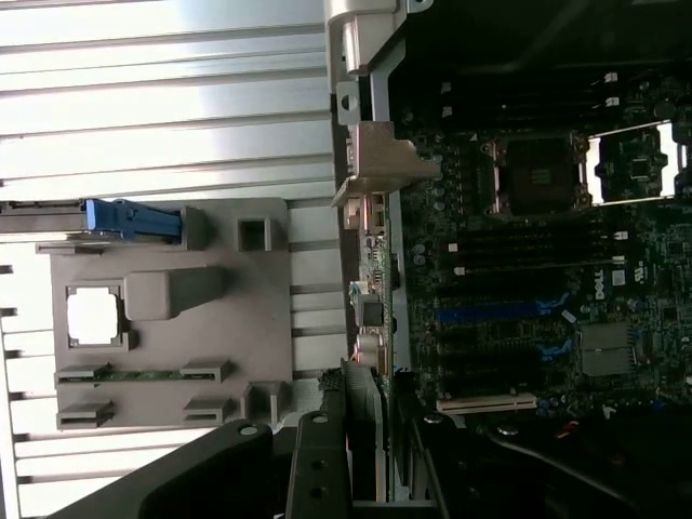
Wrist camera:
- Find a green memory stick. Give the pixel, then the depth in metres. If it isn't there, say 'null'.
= (146,375), 0.375 meters
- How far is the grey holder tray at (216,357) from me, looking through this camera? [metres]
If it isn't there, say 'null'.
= 0.393
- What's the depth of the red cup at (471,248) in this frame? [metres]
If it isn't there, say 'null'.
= null
